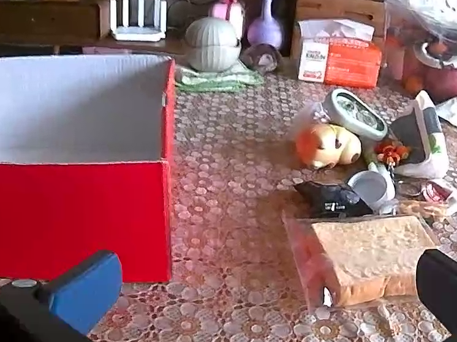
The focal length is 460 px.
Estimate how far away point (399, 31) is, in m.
0.727
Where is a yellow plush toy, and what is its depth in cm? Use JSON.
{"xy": [330, 147], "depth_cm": 46.8}
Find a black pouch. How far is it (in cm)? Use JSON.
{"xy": [333, 199], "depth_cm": 39.7}
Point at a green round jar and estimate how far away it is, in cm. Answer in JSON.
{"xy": [211, 43], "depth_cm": 67.4}
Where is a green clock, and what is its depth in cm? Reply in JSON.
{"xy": [358, 116], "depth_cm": 50.8}
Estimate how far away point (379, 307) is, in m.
0.322
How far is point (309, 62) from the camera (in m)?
0.717
